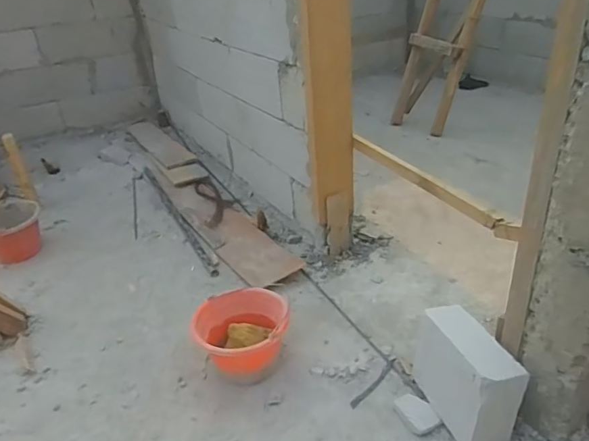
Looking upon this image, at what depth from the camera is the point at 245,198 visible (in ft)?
7.525

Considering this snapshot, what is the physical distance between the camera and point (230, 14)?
1912 mm

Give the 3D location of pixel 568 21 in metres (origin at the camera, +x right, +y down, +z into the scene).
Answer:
(0.417, -0.303, 0.741)

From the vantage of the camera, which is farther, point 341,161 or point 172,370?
point 341,161

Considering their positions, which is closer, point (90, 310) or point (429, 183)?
point (429, 183)

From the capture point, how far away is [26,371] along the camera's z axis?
1.421 metres

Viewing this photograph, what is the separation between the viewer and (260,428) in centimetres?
116.4

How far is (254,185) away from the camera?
88.29 inches

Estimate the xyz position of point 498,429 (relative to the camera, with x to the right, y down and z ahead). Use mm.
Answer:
(418, 430, 1004)

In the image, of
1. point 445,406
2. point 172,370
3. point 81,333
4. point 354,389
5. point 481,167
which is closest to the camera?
point 445,406

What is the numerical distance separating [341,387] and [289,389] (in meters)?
0.130

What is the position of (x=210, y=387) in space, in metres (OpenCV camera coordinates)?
(-0.214, 0.430, 1.283)

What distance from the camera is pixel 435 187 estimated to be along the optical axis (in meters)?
1.345

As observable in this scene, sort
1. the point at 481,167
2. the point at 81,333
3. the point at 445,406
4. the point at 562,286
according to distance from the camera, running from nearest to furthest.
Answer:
the point at 562,286 < the point at 445,406 < the point at 81,333 < the point at 481,167

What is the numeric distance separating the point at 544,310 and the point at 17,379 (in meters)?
1.356

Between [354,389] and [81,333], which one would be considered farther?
[81,333]

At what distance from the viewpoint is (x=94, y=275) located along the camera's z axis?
1.836 metres

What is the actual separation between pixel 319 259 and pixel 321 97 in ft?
1.879

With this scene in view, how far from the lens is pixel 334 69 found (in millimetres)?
1503

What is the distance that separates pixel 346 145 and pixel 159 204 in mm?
1042

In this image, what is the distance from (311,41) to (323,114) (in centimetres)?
21.8

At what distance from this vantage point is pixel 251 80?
6.366 feet

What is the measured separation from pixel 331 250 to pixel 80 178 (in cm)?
155.6
